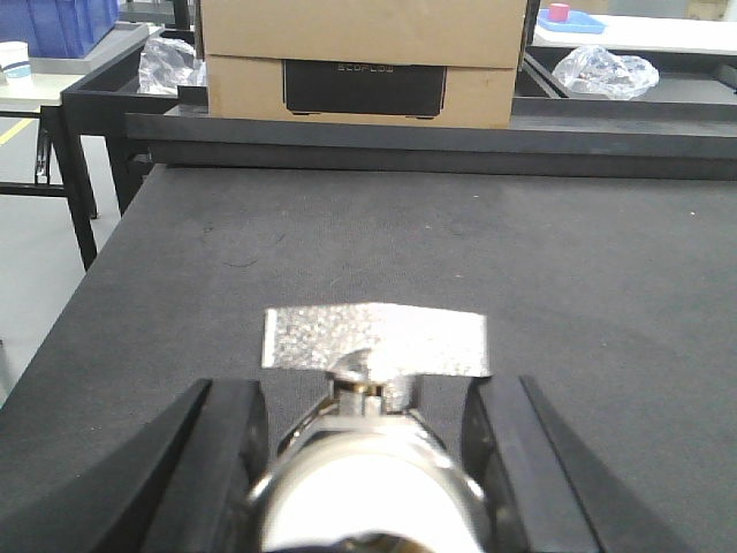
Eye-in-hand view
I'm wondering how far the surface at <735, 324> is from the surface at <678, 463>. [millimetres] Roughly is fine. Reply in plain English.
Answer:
The distance separating the surface at <678, 463> and the surface at <735, 324> is roughly 234 millimetres.
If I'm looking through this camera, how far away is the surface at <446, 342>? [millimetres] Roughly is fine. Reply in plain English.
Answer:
The surface at <446, 342> appears at a camera distance of 108 millimetres.
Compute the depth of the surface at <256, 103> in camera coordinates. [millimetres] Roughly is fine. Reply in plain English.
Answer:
The z-distance from the camera to the surface at <256, 103> is 845 millimetres.
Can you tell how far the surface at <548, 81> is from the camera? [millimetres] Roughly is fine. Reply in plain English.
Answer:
The estimated depth of the surface at <548, 81> from the camera is 1289 millimetres.
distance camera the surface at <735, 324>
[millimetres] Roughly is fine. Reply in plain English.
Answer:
The picture puts the surface at <735, 324> at a depth of 615 millimetres.
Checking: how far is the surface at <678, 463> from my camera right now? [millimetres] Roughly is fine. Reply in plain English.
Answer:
The scene depth at the surface at <678, 463> is 459 millimetres.
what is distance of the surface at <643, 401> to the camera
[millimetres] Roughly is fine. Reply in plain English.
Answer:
The camera sees the surface at <643, 401> at a depth of 517 millimetres.
